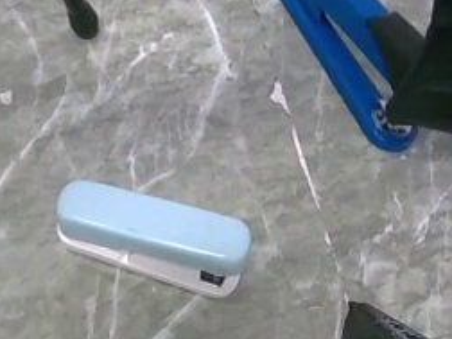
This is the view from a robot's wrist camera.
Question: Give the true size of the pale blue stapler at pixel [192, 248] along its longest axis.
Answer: 10.1 centimeters.

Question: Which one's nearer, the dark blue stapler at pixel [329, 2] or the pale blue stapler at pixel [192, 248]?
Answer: The pale blue stapler.

